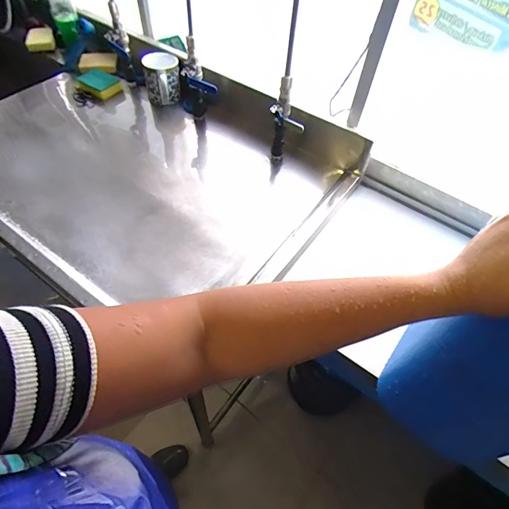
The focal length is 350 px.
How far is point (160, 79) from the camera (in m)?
0.777
